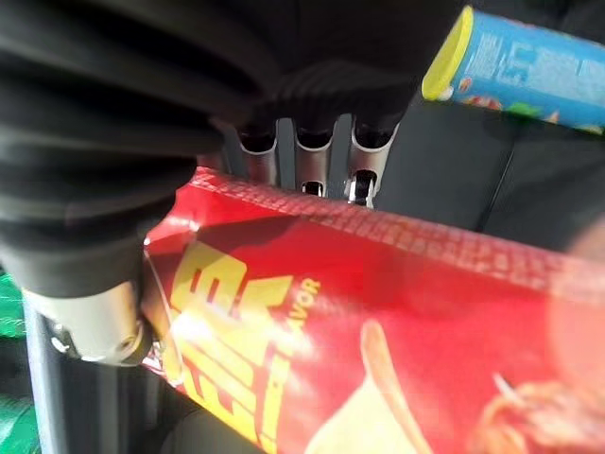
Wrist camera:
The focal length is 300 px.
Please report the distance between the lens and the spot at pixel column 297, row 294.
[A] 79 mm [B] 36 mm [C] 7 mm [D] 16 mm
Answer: A
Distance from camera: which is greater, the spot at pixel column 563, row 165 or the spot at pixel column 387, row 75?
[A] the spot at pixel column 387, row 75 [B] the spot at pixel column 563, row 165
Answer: B
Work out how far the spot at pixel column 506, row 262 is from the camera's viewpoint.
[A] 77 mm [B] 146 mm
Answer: A
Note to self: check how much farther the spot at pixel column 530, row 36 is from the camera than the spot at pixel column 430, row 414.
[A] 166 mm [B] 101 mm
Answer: A
